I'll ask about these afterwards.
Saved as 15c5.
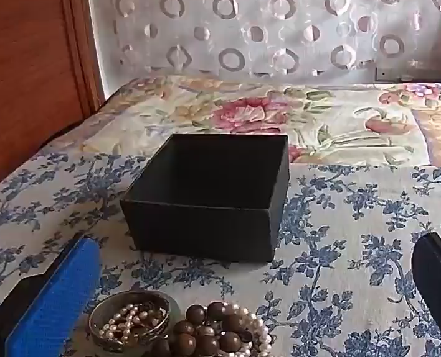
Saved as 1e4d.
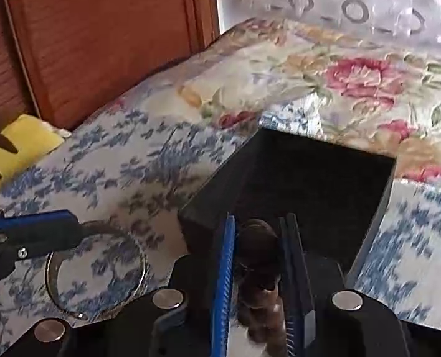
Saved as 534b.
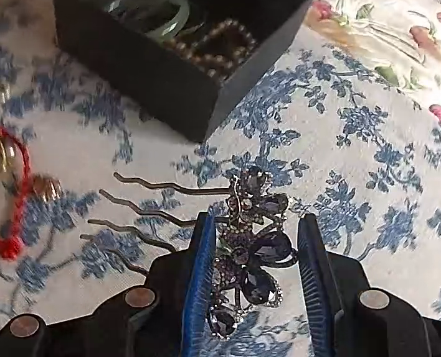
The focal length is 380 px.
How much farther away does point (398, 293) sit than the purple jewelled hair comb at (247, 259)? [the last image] ~90 mm
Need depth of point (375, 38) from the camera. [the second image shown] ~1917 mm
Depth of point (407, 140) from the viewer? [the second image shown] ~830 mm
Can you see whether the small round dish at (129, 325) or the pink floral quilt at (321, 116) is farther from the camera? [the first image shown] the pink floral quilt
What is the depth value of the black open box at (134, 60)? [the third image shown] ~202 mm
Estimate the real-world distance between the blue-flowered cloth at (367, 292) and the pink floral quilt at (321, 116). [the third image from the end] ~1017 mm
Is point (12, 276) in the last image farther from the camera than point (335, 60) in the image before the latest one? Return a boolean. false
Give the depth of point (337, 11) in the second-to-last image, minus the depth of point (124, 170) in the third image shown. 1742 mm
